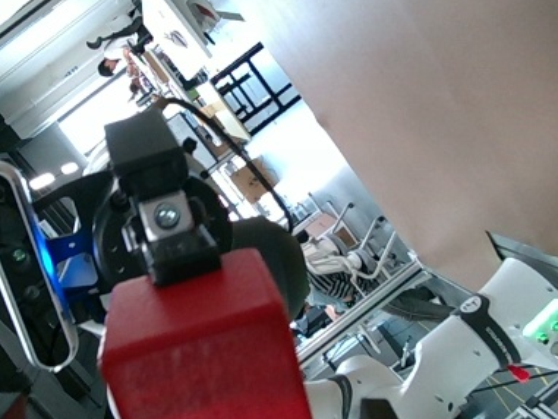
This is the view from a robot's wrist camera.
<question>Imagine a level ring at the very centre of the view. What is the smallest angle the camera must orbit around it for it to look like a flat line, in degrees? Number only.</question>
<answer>4</answer>
